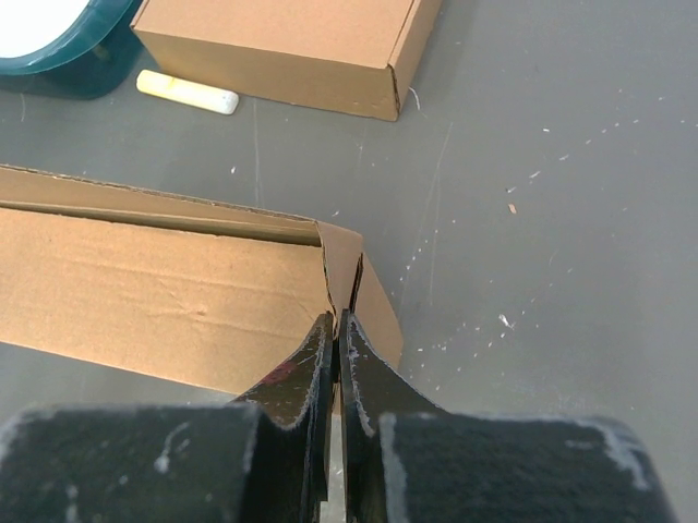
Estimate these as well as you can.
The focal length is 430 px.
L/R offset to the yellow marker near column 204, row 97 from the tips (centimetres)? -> left 13.7 centimetres
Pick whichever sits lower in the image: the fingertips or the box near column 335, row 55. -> the fingertips
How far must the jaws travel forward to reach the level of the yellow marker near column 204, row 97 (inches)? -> 12.4 inches
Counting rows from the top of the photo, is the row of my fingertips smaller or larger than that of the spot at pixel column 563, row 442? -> smaller
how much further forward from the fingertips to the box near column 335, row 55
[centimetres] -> 26.6 centimetres
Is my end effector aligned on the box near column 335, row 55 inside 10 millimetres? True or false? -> false
